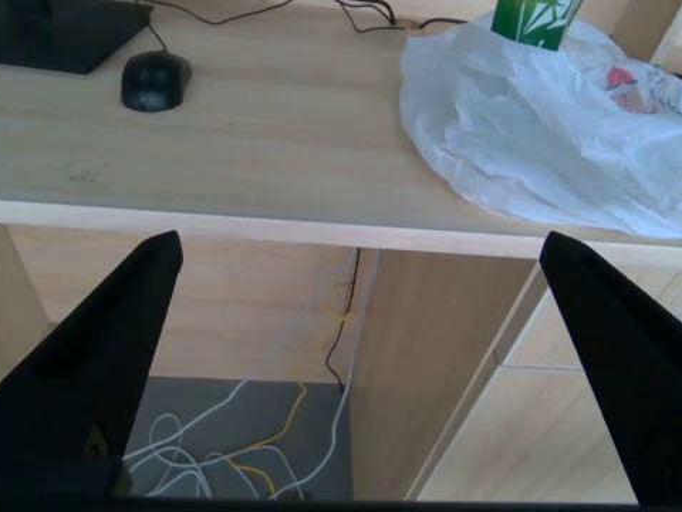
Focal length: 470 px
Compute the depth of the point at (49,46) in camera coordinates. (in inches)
17.2 in from the camera.
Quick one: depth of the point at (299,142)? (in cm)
About 36.7 cm.
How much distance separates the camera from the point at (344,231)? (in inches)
11.7 in or so.
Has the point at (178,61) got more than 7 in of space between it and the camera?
Yes
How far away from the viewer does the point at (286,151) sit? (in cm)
Roughly 35.5 cm from the viewpoint.
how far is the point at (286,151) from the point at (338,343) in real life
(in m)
I get 0.780 m.
